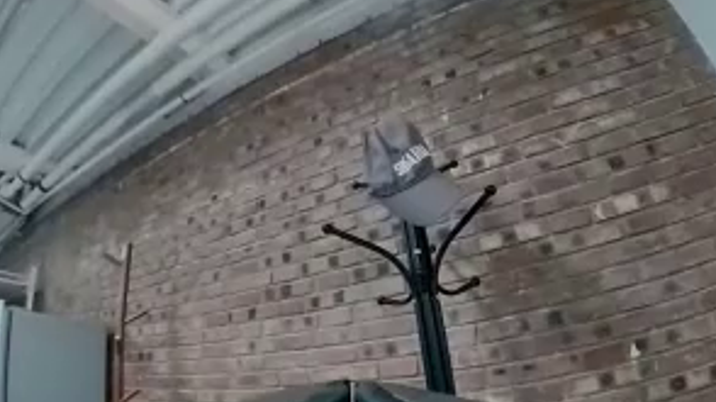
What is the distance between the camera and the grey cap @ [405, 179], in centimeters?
64.6
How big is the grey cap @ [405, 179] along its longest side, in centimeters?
21.2
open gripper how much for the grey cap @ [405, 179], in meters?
0.119
